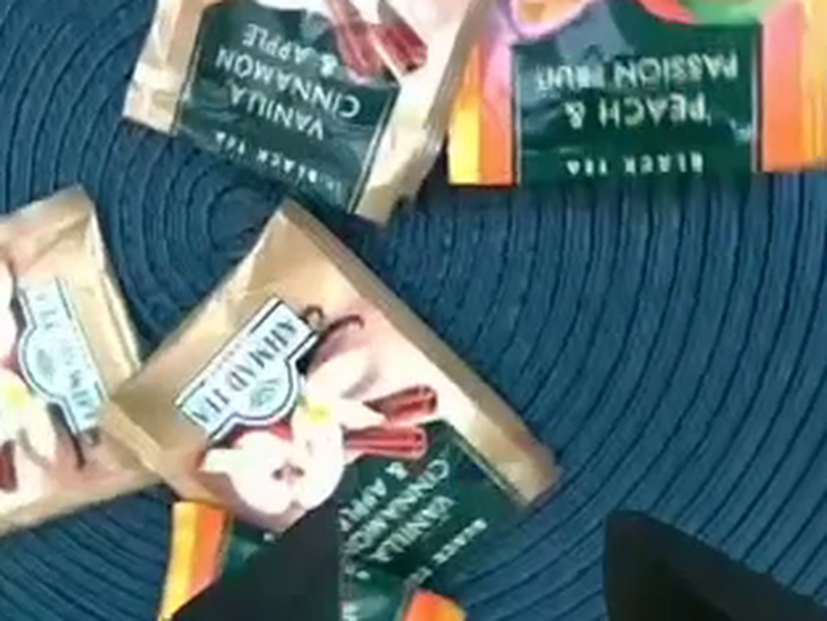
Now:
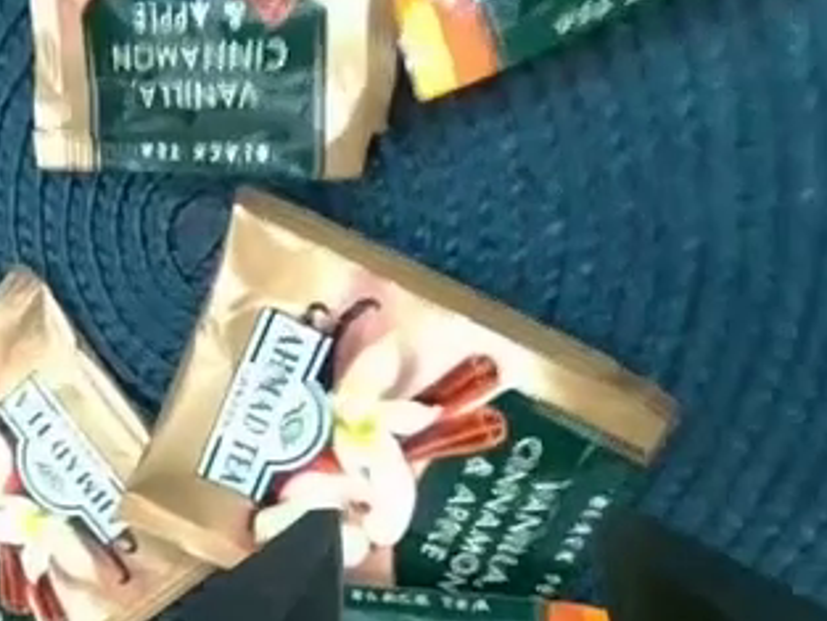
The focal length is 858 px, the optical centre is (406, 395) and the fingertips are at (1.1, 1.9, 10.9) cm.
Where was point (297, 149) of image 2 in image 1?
[341, 183]
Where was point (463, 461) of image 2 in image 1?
[387, 461]
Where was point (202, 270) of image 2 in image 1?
[229, 245]
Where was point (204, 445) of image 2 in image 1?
[187, 383]
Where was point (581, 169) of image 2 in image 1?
[551, 275]
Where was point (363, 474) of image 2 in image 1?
[307, 447]
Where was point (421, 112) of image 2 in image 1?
[445, 190]
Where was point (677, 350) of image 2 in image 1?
[574, 432]
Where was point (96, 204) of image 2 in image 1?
[159, 160]
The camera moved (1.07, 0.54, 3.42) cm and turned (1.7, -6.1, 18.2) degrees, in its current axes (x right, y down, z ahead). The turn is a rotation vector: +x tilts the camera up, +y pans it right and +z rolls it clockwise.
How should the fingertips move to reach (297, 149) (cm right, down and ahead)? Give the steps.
Same point in image 1: (341, 183)
Lens distortion: small
Corrected for the turn = (341, 183) rotated by (-1.7, 6.1, -18.2) degrees = (373, 227)
Disparity in y = 227 - 149 = 78 px
Pixels from centre = 227 - 395 = -168 px
Depth = (focal length × move down - pixels from centre × move ahead) / disparity = (858 × 0.54 - (-168) × 3.42) / 78 = (463.32 - (-574.56)) / 78 = 1037.88 / 78 = 13.3 cm
Right of the camera = (x - centre x) × depth / focal length = (297 - 406) × 13.3 / 858 = -1.7 cm
Down from the camera = (y - centre y) × depth / focal length = (149 - 395) × 13.3 / 858 = -3.8 cm
From the fingertips = (right, down, depth) - fingertips = (-1.7, -3.8, 13.3) - (1.1, 1.9, 10.9) = (-2.8, -5.7, 2.4) cm
Is that point where the fingertips would close? no
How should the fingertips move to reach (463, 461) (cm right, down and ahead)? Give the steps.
Same point in image 1: (387, 461)
Lens distortion: small
Corrected for the turn = (387, 461) rotated by (-1.7, 6.1, -18.2) degrees = (503, 475)
Disparity in x = 503 - 463 = 40 px
Pixels from centre = 503 - 406 = 97 px
Depth = (focal length × move right - pixels from centre × move ahead) / disparity = (858 × 1.07 - 97 × 3.42) / 40 = (918.06 - 331.74) / 40 = 586.32 / 40 = 14.7 cm
Right of the camera = (x - centre x) × depth / focal length = (463 - 406) × 14.7 / 858 = 1.0 cm
Down from the camera = (y - centre y) × depth / focal length = (461 - 395) × 14.7 / 858 = 1.1 cm
From the fingertips = (right, down, depth) - fingertips = (1.0, 1.1, 14.7) - (1.1, 1.9, 10.9) = (-0.1, -0.8, 3.8) cm
Is that point where the fingertips would close? no
